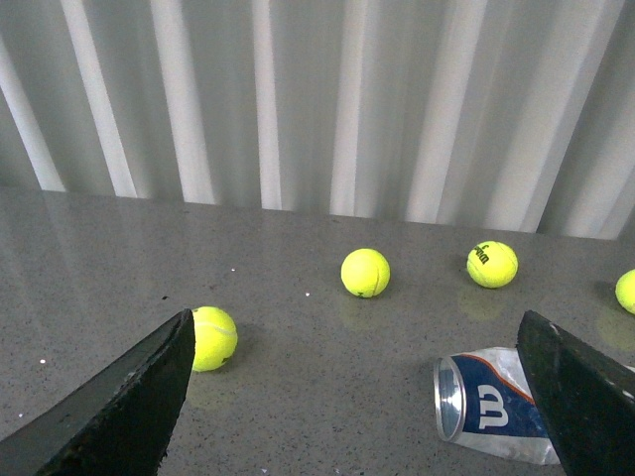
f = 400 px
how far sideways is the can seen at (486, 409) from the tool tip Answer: right: 14.4 cm
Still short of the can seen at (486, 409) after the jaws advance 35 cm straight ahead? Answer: no
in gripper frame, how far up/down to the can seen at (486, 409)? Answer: down: 23.6 cm
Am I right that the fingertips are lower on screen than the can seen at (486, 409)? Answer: no
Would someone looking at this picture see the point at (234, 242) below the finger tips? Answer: no
